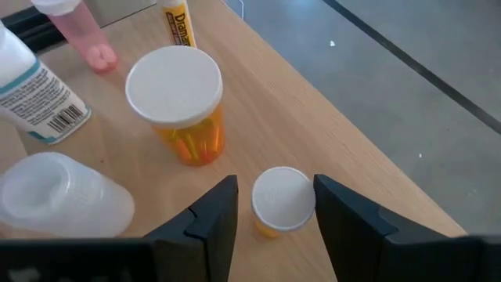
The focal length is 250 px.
If the yellow tube stays put and the small white-capped orange bottle at (283, 203) is nudged so they touch, which way is the small white-capped orange bottle at (283, 203) nudged, right or left, as the camera sees it?
Answer:
left
If the yellow tube had been mistakenly moved to exactly where the small white-capped orange bottle at (283, 203) is, which way would it need to go back in the image, right or left?
Answer:
left
If the two objects were actually the same size, which would look bigger in the image, the yellow tube or the small white-capped orange bottle at (283, 203)?
Answer:
the small white-capped orange bottle
